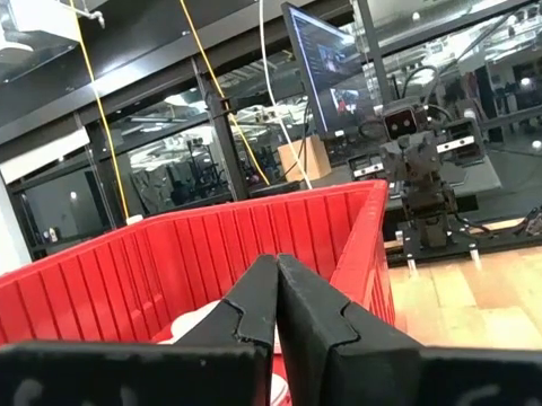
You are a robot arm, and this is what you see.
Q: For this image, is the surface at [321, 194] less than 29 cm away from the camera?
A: no
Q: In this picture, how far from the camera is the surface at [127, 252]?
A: 61 cm
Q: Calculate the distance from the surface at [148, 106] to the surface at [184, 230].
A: 339 cm
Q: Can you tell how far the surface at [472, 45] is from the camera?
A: 329 cm
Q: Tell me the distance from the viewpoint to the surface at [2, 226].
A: 412 cm
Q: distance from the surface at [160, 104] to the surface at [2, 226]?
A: 250 cm
